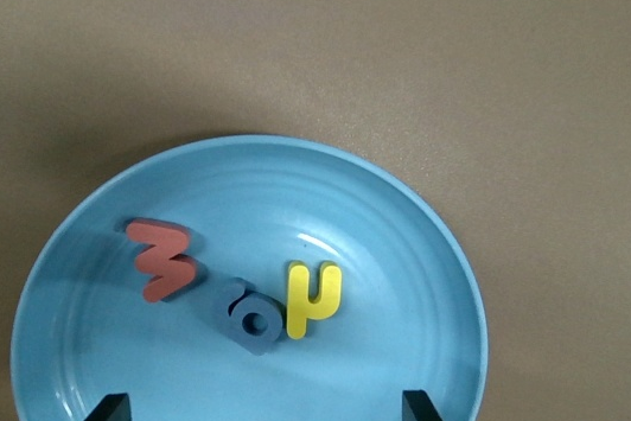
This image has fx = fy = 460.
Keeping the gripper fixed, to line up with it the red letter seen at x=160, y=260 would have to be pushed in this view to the right.
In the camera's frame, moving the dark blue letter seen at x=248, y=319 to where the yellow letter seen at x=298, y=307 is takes 2.2 cm right, 0.6 cm up and 0.5 cm back.
